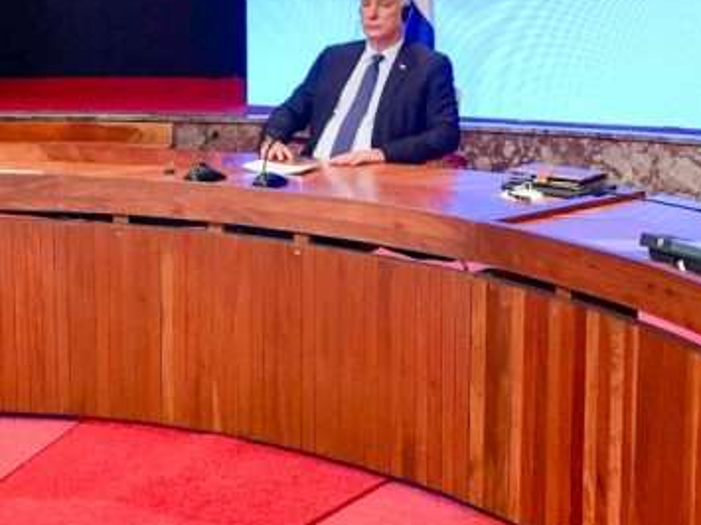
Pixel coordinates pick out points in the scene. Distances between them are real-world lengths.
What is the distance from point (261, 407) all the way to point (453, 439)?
2.09ft

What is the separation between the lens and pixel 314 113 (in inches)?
190

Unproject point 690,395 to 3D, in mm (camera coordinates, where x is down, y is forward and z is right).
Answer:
(259, 2791, 663)

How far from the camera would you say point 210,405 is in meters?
4.02

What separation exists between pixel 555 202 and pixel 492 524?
80 cm

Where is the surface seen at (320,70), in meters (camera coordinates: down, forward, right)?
(-0.66, 4.83, -0.10)

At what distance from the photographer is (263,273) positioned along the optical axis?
12.5 feet

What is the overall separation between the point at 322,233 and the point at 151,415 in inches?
33.1

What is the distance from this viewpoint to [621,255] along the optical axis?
2934 mm

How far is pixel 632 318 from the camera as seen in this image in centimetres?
299

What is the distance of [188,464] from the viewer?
12.7 feet

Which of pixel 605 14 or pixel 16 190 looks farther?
pixel 605 14

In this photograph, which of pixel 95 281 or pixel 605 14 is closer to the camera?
pixel 95 281

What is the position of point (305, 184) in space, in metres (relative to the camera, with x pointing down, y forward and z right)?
(-0.21, 3.84, -0.12)

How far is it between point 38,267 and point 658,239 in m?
1.90

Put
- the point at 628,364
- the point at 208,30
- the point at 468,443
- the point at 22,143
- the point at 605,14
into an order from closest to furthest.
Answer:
the point at 628,364
the point at 468,443
the point at 22,143
the point at 605,14
the point at 208,30

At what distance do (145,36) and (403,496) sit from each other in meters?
5.13

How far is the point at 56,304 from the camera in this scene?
4.07 meters

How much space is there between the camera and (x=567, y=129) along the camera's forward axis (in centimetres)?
614

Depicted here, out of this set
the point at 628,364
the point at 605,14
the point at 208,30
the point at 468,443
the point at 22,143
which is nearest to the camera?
the point at 628,364

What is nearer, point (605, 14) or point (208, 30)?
point (605, 14)

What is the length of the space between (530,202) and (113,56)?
5175 mm

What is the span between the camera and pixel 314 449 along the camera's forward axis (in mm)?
3868
